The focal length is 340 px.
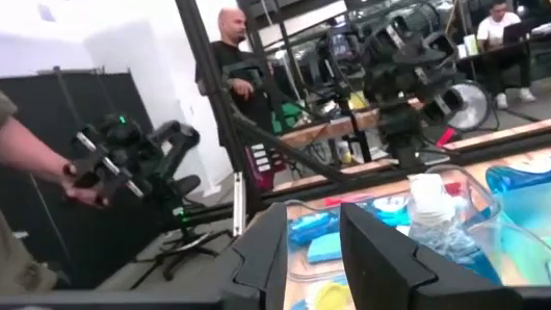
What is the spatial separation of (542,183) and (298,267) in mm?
378

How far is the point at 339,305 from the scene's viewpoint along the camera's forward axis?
385 mm

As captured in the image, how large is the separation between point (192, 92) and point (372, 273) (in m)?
3.938

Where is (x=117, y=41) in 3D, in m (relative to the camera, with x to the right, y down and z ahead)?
(-1.693, -1.224, 3.743)

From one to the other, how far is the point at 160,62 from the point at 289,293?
147.25 inches

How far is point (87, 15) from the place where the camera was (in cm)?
372.1

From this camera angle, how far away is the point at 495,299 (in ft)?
0.128

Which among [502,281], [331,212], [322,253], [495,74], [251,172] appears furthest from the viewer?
[495,74]

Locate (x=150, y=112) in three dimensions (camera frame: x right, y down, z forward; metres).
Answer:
(-1.395, -0.467, 3.855)

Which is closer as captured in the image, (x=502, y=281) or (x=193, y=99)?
(x=502, y=281)

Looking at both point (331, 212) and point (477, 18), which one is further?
point (477, 18)

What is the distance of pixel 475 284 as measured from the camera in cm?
5.8

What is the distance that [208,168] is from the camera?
3.929 meters

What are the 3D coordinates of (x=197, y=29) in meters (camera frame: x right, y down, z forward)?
(-0.175, -0.280, 0.773)

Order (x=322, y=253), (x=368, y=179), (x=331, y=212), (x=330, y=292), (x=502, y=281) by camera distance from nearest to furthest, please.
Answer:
(x=502, y=281)
(x=330, y=292)
(x=322, y=253)
(x=331, y=212)
(x=368, y=179)

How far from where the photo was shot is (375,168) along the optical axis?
79.1cm

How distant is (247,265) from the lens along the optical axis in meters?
0.066

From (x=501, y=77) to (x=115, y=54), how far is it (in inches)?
167.10

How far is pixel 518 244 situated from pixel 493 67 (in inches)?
158.96

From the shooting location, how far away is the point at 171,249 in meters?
3.009

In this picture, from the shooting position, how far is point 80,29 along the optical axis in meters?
3.746

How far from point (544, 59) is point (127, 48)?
4560 mm
